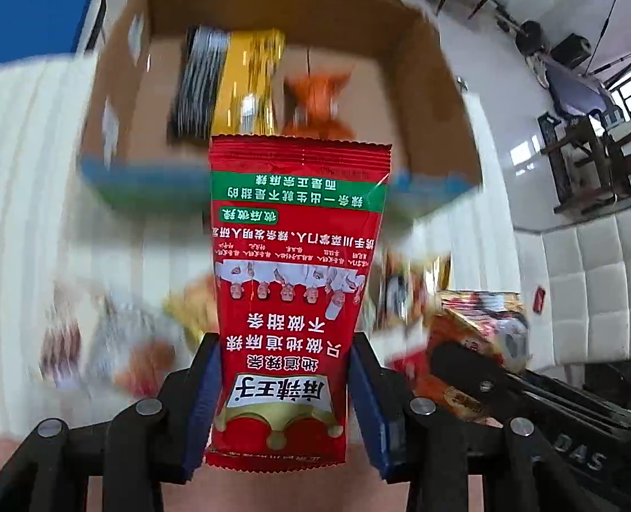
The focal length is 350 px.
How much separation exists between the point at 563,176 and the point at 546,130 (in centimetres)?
29.9

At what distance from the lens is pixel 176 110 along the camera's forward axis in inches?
11.63

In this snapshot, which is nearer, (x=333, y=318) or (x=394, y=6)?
(x=333, y=318)

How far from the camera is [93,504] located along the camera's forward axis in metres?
0.23

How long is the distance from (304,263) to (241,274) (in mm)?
19

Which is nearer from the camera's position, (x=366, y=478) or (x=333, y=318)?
(x=333, y=318)

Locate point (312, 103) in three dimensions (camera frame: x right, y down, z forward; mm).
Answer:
(0, -159, 335)

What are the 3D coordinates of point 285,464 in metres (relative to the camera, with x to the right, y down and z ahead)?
(-0.009, 0.075, 0.107)

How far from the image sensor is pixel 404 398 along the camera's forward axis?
0.274ft

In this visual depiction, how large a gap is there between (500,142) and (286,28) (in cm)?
151.1

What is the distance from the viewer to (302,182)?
0.09 m

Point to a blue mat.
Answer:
(16,22)

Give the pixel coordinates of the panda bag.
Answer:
(476, 324)

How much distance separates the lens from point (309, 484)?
0.31 metres

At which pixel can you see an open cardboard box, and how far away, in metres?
[437, 95], 0.302 metres

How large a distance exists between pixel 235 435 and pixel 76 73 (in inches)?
17.13

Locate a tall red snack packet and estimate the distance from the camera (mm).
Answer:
[293, 273], 101 mm

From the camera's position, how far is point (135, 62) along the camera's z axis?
0.995ft

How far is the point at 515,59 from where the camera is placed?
1.77m

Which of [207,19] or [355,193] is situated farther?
[207,19]

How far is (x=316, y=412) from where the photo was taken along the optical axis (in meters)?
0.11
